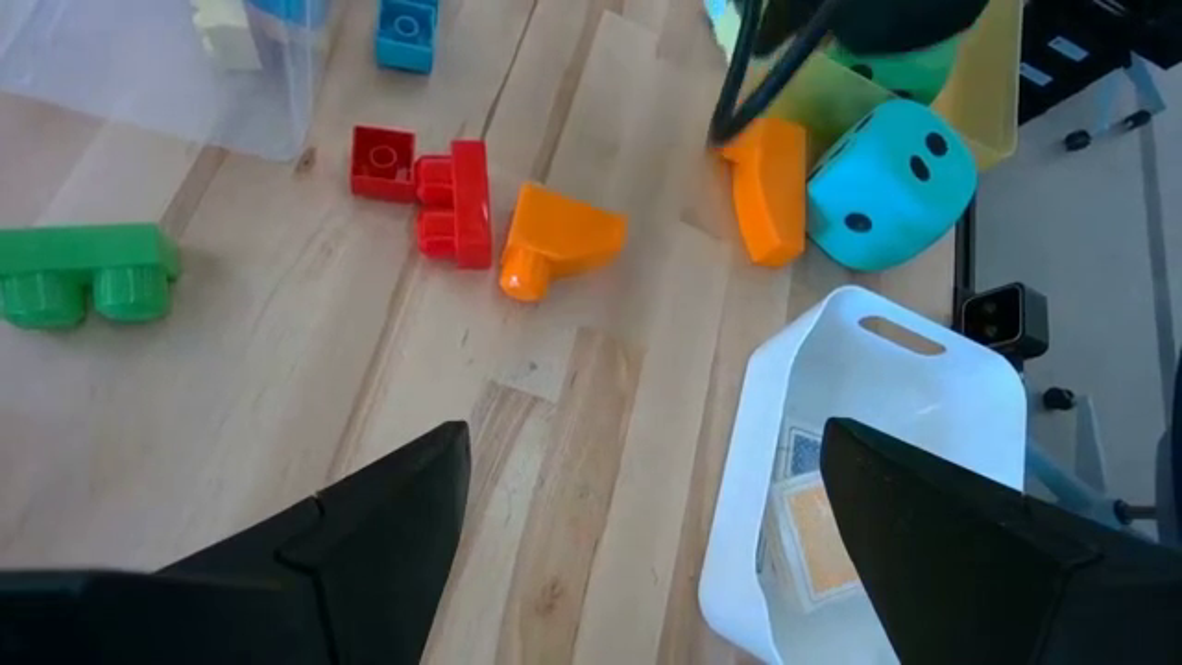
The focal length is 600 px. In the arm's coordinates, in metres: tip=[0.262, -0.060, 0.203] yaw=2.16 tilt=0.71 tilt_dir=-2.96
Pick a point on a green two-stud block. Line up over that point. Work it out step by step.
Green two-stud block: at (117, 261)
Where the gripper would land: (484, 492)
Offset right in the image ≈ -0.168 m
Offset up in the image ≈ 0.094 m
Image right, in the arm's axes = (cos(yaw), sin(yaw)) = (cos(2.16), sin(2.16)) = (-0.556, 0.831)
Image up, in the arm's axes = (-sin(yaw), cos(yaw)) = (-0.831, -0.556)
Move = offset right × image right + offset up × image up = -0.168 × (-0.556, 0.831) + 0.094 × (-0.831, -0.556) = (0.015, -0.192) m
Target = tip + move = (0.262, -0.060) + (0.015, -0.192) = (0.277, -0.252) m
Length of the move = √(0.015² + (-0.192)²) = 0.193 m
Lined up to begin with (within 0.02 m)? 0.193 ≥ 0.02, so no
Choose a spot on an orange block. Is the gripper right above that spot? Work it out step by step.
Orange block: at (567, 233)
Where the gripper would land: (484, 492)
Offset right in the image ≈ 0.036 m
Offset up in the image ≈ 0.136 m
Image right, in the arm's axes = (cos(yaw), sin(yaw)) = (cos(2.16), sin(2.16)) = (-0.556, 0.831)
Image up, in the arm's axes = (-sin(yaw), cos(yaw)) = (-0.831, -0.556)
Move = offset right × image right + offset up × image up = 0.036 × (-0.556, 0.831) + 0.136 × (-0.831, -0.556) = (-0.133, -0.046) m
Target = tip + move = (0.262, -0.060) + (-0.133, -0.046) = (0.129, -0.106) m
Length of the move = √((-0.133)² + (-0.046)²) = 0.141 m
Lined up (within 0.02 m)? 0.141 ≥ 0.02, so no
